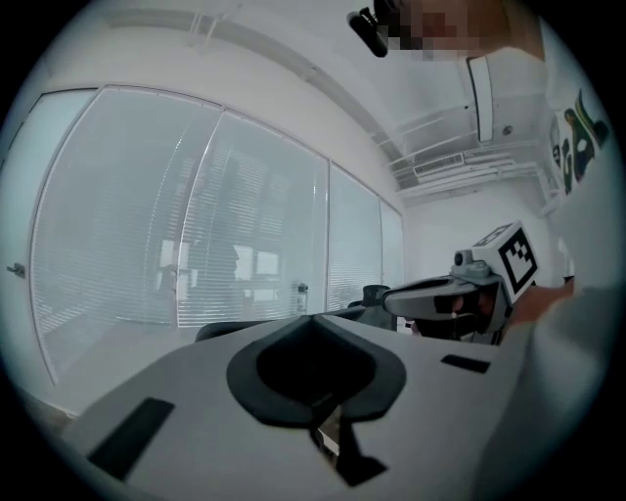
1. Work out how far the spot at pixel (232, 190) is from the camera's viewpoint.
Around 82.3 cm.
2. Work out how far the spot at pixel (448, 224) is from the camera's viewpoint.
Around 224.6 cm.
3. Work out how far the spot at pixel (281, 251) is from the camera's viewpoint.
Around 101.4 cm.
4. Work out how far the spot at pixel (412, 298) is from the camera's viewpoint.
Around 11.8 cm.
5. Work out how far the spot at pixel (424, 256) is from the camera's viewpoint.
Around 251.9 cm.
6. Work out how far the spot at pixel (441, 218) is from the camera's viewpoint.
Around 234.6 cm.
